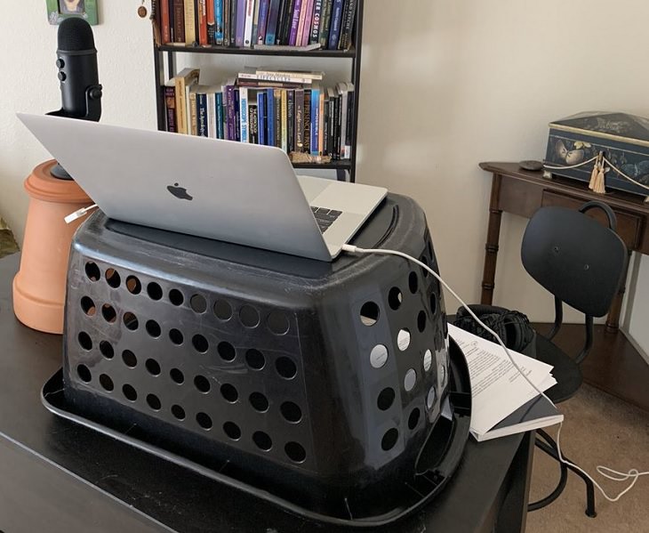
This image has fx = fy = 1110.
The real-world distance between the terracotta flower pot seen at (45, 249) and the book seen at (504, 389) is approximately 0.7 metres.
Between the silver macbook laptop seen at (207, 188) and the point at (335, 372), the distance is 0.3 metres.
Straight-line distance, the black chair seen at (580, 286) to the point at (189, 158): 1.4 metres.
